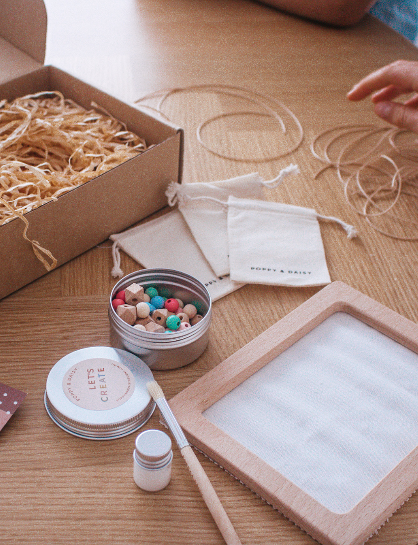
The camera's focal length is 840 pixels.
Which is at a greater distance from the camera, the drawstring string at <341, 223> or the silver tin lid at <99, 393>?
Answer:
the drawstring string
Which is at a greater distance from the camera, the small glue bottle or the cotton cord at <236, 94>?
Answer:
the cotton cord
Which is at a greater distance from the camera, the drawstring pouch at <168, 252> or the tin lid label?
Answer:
the drawstring pouch
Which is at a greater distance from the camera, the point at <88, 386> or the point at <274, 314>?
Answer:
the point at <274, 314>
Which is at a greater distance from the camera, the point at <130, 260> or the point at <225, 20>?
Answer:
the point at <225, 20>
